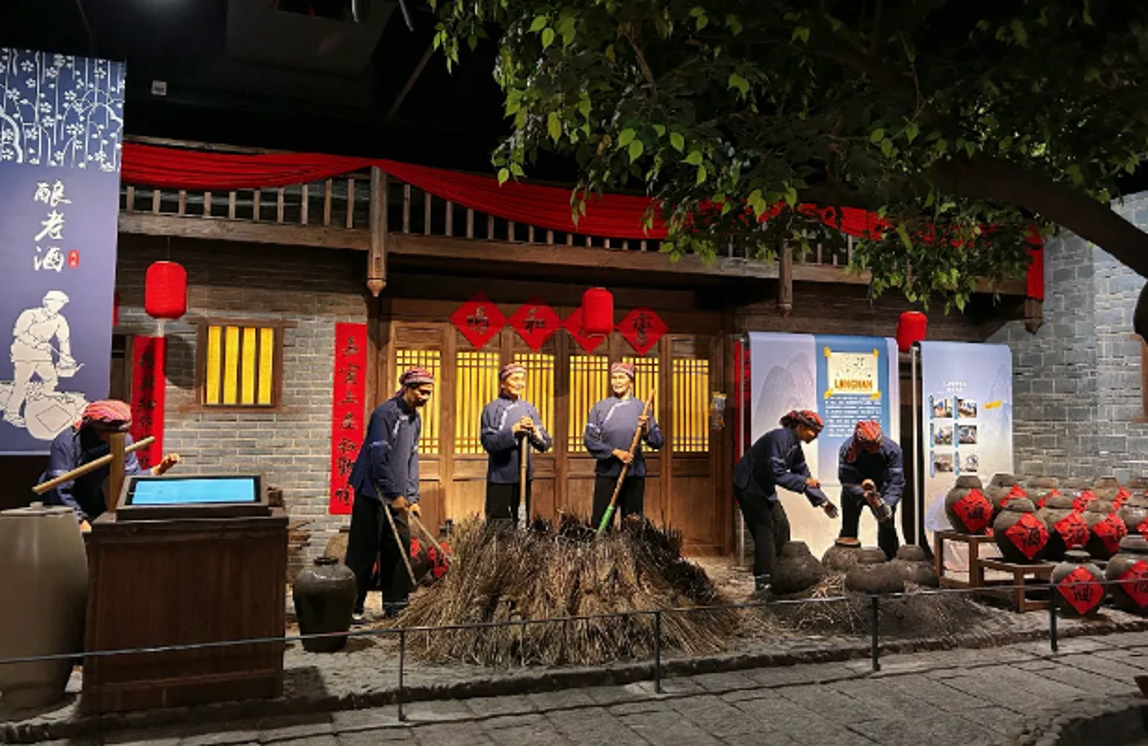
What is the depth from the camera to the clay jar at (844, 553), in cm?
627.9
